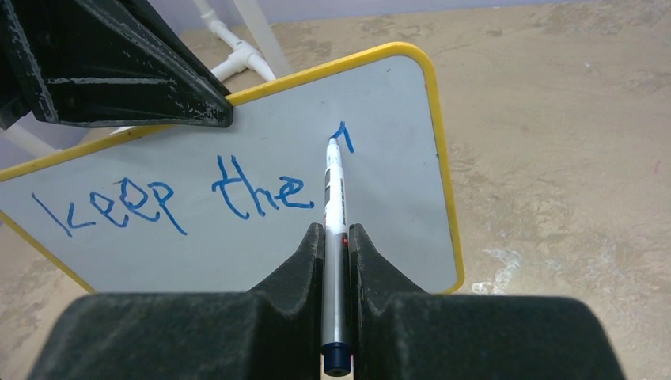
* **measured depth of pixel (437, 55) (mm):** 499
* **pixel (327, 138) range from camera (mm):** 200
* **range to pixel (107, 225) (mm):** 237
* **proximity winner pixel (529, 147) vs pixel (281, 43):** pixel (529, 147)
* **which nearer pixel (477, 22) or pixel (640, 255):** pixel (640, 255)
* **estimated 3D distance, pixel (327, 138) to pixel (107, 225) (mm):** 169
